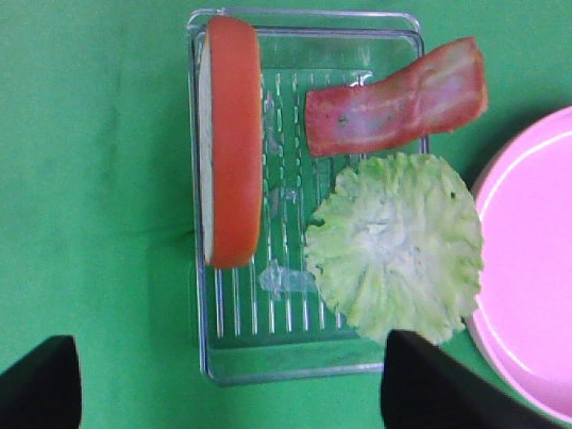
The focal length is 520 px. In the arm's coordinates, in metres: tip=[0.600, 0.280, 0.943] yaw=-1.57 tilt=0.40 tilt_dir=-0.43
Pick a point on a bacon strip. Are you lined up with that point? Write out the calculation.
Bacon strip: at (436, 95)
Spot straight below the gripper: (164, 282)
Gap right in the image ≈ 0.141 m
Gap up in the image ≈ 0.109 m
Image right, in the arm's axes = (cos(yaw), sin(yaw)) = (cos(-1.57), sin(-1.57)) = (0.001, -1.000)
Image up, in the arm's axes = (-sin(yaw), cos(yaw)) = (1.000, 0.001)
Move = gap right × image right + gap up × image up = 0.141 × (0.001, -1.000) + 0.109 × (1.000, 0.001) = (0.109, -0.141) m
Target = tip + move = (0.600, 0.280) + (0.109, -0.141) = (0.709, 0.139) m
Distance to move = √(0.109² + (-0.141)²) = 0.178 m
Lined up (within 0.02 m)? 0.178 ≥ 0.02, so no
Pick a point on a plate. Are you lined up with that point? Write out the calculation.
Plate: at (519, 325)
Spot straight below the gripper: (164, 282)
Gap right in the image ≈ 0.233 m
Gap up in the image ≈ -0.026 m
Image right, in the arm's axes = (cos(yaw), sin(yaw)) = (cos(-1.57), sin(-1.57)) = (0.001, -1.000)
Image up, in the arm's axes = (-sin(yaw), cos(yaw)) = (1.000, 0.001)
Move = gap right × image right + gap up × image up = 0.233 × (0.001, -1.000) + (-0.026) × (1.000, 0.001) = (-0.026, -0.233) m
Target = tip + move = (0.600, 0.280) + (-0.026, -0.233) = (0.574, 0.047) m
Distance to move = √((-0.026)² + (-0.233)²) = 0.234 m
Lined up (within 0.02 m)? 0.234 ≥ 0.02, so no
